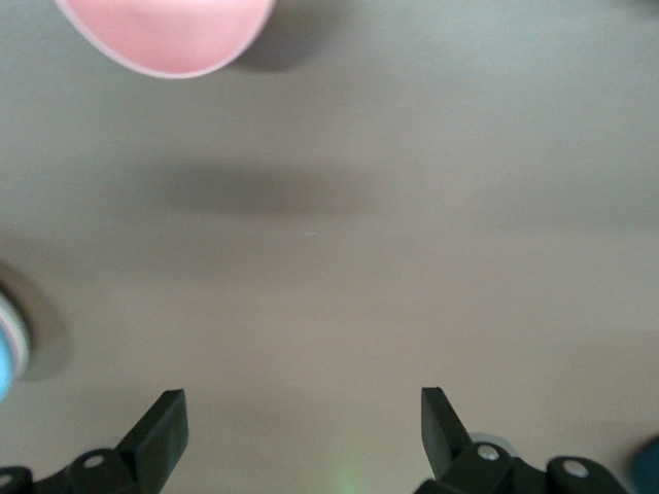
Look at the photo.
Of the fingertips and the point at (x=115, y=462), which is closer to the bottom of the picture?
the point at (x=115, y=462)
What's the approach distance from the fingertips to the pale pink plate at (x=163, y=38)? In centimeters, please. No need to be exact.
12 cm
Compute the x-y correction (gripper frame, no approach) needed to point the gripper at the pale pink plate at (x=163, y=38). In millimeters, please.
left 100 mm; up 186 mm
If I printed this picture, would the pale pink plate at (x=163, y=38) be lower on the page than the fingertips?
no
